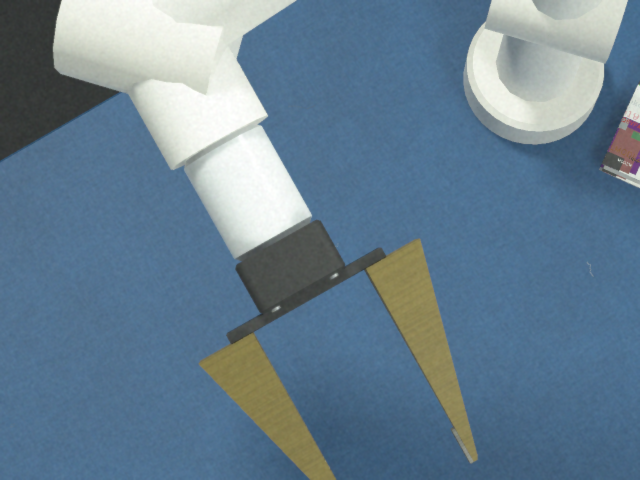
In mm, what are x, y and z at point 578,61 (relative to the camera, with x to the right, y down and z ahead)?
(179, -123, 1238)

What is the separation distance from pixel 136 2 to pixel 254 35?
43.9 centimetres

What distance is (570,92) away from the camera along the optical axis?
128.4 cm

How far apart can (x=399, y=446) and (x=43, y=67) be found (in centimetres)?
69.6

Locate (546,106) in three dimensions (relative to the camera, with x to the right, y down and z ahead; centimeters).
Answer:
(16.2, -9.5, 128.1)

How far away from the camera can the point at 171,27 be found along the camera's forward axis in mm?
894

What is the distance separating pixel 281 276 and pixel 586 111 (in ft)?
1.47

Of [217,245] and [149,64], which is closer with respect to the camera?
[149,64]

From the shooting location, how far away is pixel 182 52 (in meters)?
0.90

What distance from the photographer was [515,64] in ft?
4.07

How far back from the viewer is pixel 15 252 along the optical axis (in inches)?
50.39

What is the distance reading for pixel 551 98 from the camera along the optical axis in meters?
1.28

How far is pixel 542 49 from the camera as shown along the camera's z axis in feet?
3.92

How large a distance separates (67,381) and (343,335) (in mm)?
196

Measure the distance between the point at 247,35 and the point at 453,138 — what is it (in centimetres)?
17.2

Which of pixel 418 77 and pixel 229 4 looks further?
pixel 418 77

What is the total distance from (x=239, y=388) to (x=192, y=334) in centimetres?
34.7

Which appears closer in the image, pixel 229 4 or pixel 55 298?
pixel 229 4

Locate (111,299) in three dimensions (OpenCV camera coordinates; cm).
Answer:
(-14.8, 4.2, 127.1)

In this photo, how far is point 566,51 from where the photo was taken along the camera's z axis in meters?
1.17

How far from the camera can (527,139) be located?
1.30m
